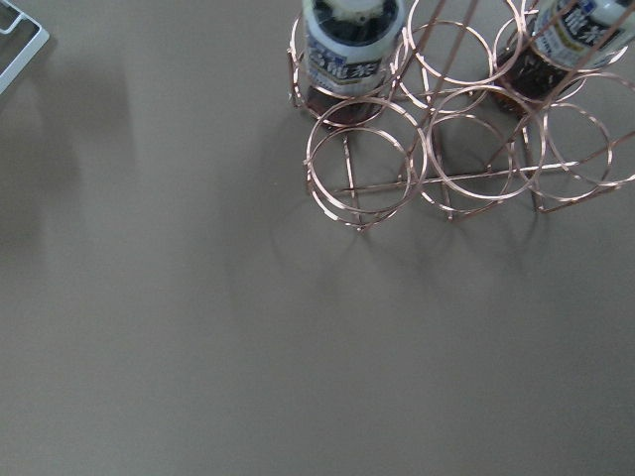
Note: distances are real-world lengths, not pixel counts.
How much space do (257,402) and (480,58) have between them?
1.300 ft

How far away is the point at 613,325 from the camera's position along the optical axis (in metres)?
0.43

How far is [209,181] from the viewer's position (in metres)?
0.44

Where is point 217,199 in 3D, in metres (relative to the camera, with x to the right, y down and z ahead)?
(-0.095, -0.039, 0.439)

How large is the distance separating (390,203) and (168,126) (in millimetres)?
227

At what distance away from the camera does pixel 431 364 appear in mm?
425

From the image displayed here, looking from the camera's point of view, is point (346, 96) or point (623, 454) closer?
point (346, 96)

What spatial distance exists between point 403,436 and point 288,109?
1.067 feet

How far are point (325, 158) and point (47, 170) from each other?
26.7 cm

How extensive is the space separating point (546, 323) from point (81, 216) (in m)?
0.45

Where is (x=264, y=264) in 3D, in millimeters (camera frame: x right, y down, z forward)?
(-50, 22, 433)

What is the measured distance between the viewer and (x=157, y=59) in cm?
45.5

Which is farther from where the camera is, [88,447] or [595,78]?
[595,78]

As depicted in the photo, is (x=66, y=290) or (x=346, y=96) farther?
(x=66, y=290)

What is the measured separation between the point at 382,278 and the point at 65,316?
0.29 meters

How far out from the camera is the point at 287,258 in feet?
1.42

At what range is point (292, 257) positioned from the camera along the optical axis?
0.43 metres

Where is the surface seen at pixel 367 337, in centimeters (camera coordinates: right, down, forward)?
(4.6, 9.0, 42.7)

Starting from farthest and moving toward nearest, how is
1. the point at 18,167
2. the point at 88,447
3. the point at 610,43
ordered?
the point at 18,167 > the point at 88,447 > the point at 610,43

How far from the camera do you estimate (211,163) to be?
0.44m

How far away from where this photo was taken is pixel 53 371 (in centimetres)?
41.8

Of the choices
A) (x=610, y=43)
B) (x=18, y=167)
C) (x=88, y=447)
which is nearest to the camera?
(x=610, y=43)

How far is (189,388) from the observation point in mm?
418
